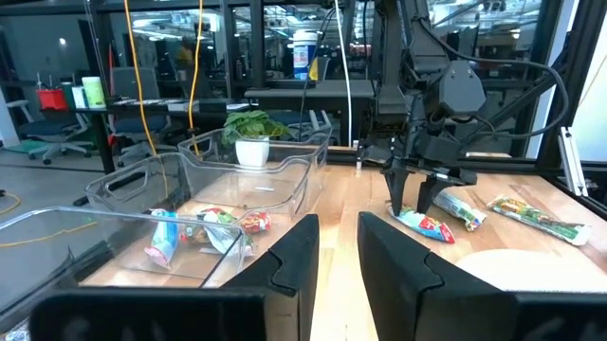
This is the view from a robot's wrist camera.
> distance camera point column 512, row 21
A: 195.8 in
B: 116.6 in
B
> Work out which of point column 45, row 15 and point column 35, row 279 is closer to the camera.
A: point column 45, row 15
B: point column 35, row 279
B
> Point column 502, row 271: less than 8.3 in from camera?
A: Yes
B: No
B
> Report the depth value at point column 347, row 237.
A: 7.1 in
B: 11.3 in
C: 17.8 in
C
